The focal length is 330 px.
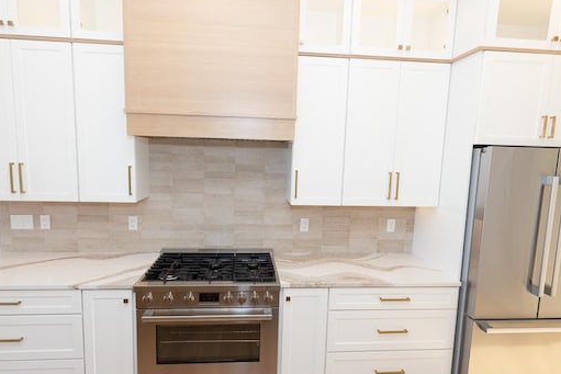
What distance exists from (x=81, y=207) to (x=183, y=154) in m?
0.89

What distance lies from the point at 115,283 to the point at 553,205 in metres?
2.65

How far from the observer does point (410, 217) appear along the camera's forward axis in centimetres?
280

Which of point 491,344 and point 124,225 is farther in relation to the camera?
point 124,225

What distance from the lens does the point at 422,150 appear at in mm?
2373

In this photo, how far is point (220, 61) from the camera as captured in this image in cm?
209

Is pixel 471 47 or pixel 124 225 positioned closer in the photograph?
pixel 471 47

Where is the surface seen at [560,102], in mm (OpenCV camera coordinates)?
(1738, -523, 2081)

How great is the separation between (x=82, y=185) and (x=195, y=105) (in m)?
0.94

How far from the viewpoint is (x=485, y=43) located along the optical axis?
79.2 inches

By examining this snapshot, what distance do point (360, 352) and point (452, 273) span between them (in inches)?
32.2

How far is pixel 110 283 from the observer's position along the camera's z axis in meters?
1.96

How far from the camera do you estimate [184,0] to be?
2.03 meters

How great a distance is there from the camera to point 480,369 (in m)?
2.09

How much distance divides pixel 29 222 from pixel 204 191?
4.41 ft

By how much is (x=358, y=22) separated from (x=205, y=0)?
1007 mm

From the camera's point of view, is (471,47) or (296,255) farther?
(296,255)

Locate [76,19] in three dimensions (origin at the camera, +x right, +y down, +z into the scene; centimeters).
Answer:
(-128, -105, 205)

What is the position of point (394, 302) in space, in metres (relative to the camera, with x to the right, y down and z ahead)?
(0.75, 0.76, 2.15)

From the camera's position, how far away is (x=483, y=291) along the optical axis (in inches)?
80.6

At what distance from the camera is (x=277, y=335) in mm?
2081
